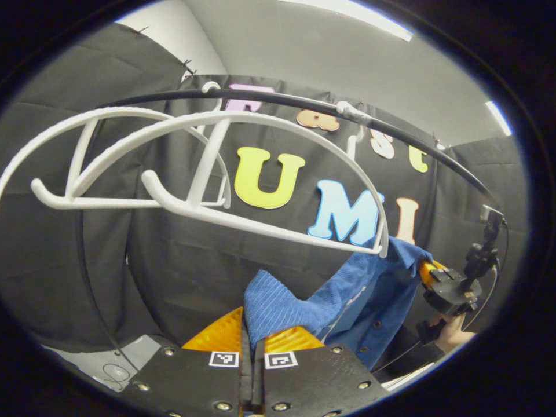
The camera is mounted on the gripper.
Is the black curved rail at (282, 99) further back in the scene than the surface at (375, 112)? True or false?
false
At what distance from the camera does the surface at (143, 285) appear (millimetres)? A rough figure will do. Digits only.
761
Depth check: is the surface at (299, 346) in front of the surface at (205, 76) from the camera's point of view? True or false?
true
Estimate the real-world distance between the surface at (133, 304) and the black curved rail at (282, 99). I need it in millimetres. A rough figure will do. Digits only.
1288
What depth would a depth sensor at the camera report for the surface at (133, 304) (millimetres)? A rough figure will do. Digits only.
709
Camera distance of the surface at (311, 94) (millimetres)? A rough figure will do. Digits only.
892
